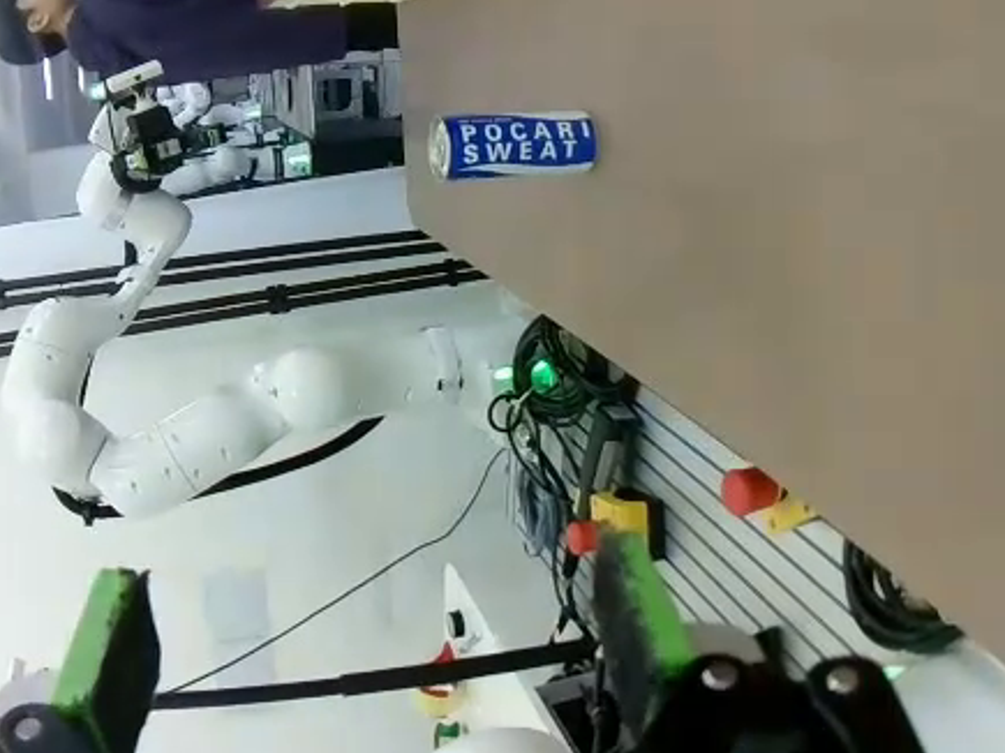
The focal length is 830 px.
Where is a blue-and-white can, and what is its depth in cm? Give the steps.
Pixel: (484, 146)
Endpoints: (430, 148), (596, 141)
Apparent size = √((596 − 430)² + (148 − 141)²) = 166 px
True size ≈ 13.8 cm
Depth = focal length × true size / apparent size = 830 × 13.8 / 166 = 69.0 cm
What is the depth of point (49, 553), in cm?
206.8
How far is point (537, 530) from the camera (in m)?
1.229
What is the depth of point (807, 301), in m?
0.438
